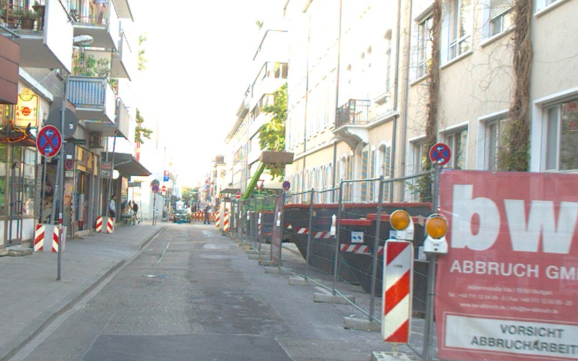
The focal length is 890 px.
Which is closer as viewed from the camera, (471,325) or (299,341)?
(471,325)

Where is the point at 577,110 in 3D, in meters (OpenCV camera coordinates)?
(6.35, -1.46, 20.45)

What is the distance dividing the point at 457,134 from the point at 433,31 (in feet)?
11.3

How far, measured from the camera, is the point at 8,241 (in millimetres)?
25016

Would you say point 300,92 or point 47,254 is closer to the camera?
point 47,254

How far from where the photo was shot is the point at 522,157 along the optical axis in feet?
64.0

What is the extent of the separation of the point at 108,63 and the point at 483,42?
54.4 feet

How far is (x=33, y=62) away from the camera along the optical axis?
1943 centimetres

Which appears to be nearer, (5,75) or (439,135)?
(5,75)

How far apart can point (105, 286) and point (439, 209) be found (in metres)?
11.7

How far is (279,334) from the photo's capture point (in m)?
11.9

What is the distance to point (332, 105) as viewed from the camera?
1842 inches

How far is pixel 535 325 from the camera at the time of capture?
339 inches

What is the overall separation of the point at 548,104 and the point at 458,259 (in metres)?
11.1

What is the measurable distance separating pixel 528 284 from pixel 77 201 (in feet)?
91.6

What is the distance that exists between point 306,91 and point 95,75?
85.5ft

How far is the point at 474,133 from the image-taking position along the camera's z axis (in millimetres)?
23741

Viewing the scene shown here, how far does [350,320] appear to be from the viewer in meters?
14.0

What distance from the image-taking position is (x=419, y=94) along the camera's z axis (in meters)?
29.5

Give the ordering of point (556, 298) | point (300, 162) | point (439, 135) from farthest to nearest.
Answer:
point (300, 162) > point (439, 135) > point (556, 298)

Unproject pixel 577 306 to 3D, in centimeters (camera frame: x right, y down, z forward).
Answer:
(267, 112, 854)

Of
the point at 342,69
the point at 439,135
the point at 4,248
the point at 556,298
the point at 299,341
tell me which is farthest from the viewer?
the point at 342,69

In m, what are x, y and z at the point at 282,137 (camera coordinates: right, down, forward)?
(-0.57, -3.27, 71.37)
